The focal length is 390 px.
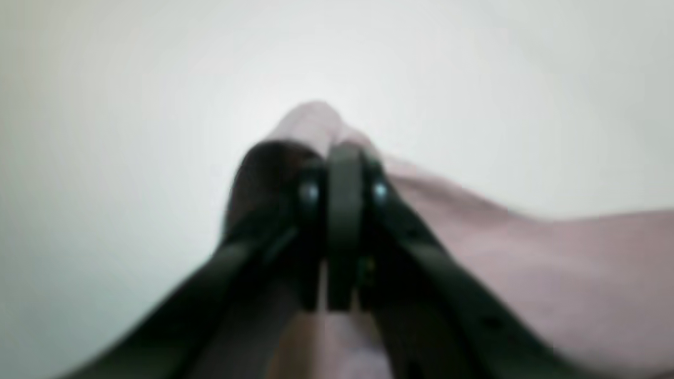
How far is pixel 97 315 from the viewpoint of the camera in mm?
162

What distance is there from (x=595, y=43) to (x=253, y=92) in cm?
24.0

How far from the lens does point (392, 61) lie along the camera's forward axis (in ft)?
0.773

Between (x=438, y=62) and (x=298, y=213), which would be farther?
(x=438, y=62)

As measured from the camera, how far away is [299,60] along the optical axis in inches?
8.81

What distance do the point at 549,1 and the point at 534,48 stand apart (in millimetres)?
47

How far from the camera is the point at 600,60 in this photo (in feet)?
0.887

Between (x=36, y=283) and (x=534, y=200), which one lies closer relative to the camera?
(x=36, y=283)

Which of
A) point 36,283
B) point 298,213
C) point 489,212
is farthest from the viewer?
point 489,212

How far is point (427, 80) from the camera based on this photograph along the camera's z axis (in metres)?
0.236

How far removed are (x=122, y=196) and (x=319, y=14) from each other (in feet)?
0.498

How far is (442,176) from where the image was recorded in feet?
0.718

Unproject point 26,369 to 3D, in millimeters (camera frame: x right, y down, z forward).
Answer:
(-124, 72, 151)

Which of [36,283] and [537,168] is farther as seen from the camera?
[537,168]

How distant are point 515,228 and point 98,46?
0.817 feet

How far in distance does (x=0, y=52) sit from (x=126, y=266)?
5.05 inches

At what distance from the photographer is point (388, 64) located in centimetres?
23.4

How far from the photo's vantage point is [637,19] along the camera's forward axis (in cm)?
29.0

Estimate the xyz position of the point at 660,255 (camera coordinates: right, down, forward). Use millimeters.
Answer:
(199, 40, 238)

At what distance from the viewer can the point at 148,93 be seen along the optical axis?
0.657ft

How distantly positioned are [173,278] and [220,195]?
4.4cm

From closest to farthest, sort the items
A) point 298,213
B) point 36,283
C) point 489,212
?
point 298,213 < point 36,283 < point 489,212

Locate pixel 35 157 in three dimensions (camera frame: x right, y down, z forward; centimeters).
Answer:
(-14.1, -1.5, 17.8)
